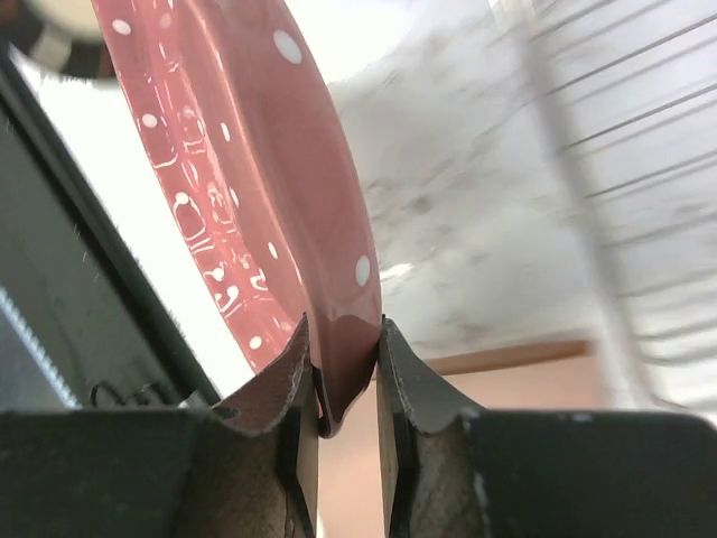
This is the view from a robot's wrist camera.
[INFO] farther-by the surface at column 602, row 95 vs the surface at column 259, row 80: 15.5 centimetres
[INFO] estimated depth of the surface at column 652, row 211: 26.1 centimetres
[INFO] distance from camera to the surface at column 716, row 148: 24.6 centimetres
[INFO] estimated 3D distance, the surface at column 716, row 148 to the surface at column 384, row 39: 20.4 centimetres
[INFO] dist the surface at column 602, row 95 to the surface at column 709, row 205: 9.0 centimetres
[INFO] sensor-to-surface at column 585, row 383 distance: 29.4 centimetres
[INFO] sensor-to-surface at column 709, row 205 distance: 25.3 centimetres
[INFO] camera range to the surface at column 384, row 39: 27.6 centimetres
